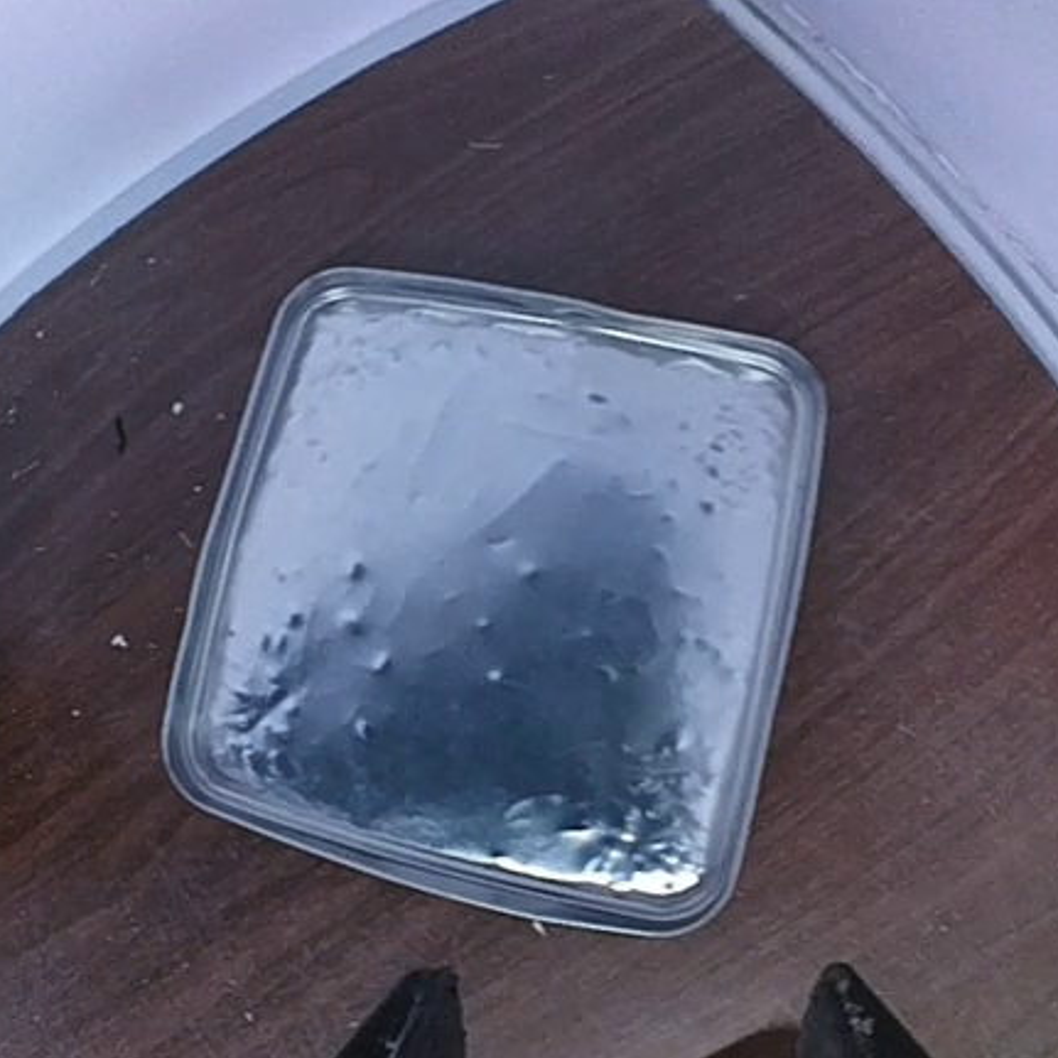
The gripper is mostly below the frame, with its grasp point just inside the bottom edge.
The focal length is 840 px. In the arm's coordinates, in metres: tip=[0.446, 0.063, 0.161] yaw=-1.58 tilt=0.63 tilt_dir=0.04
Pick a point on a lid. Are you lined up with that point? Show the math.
Lid: pixel (494, 592)
Spot straight below the gripper: (645, 852)
Error right in the image ≈ -0.045 m
Error up in the image ≈ 0.080 m
Image right, in the arm's axes = (cos(yaw), sin(yaw)) = (cos(-1.58), sin(-1.58)) = (-0.009, -1.000)
Image up, in the arm's axes = (-sin(yaw), cos(yaw)) = (1.000, -0.009)
Move = error right * image right + error up * image up = -0.045 * (-0.009, -1.000) + 0.080 * (1.000, -0.009) = (0.080, 0.044) m
New position = tip + move = (0.446, 0.063) + (0.080, 0.044) = (0.526, 0.107) m
Length of the move = sqrt(0.080^2 + 0.044^2) = 0.091 m
Lined up (within 0.02 m)? 0.091 >= 0.02, so no
